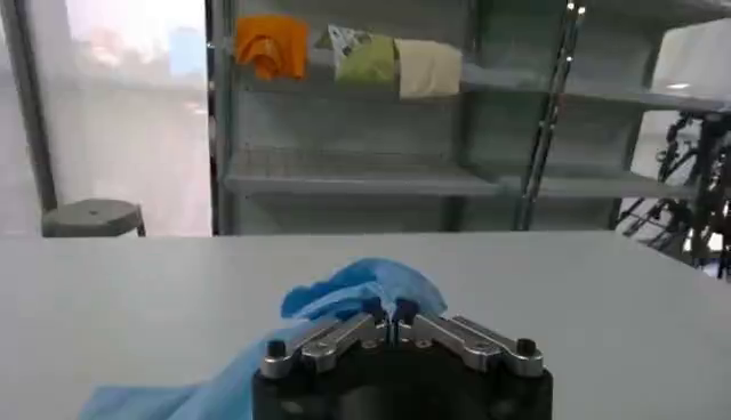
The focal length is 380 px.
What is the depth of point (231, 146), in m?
1.36
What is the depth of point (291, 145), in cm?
143.1
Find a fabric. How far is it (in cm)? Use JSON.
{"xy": [270, 46], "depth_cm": 94.7}
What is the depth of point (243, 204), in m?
1.43
